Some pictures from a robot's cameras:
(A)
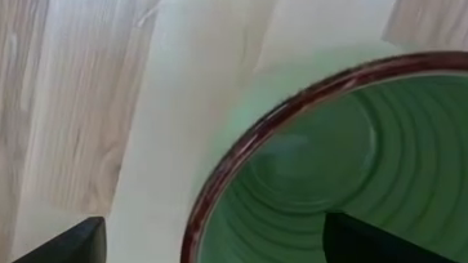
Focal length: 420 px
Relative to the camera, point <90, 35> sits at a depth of 17 centimeters.
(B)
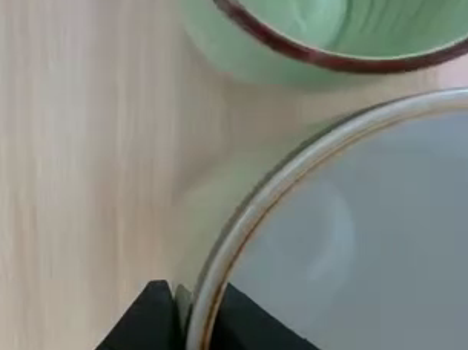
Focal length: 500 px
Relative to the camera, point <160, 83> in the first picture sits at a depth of 17 centimeters.
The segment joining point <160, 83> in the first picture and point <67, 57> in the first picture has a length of 4 centimeters.
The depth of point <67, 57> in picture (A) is 17 centimeters.
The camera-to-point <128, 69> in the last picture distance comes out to 21 centimeters.
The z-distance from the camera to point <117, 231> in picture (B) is 21 centimeters.
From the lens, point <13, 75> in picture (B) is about 20 centimeters away.
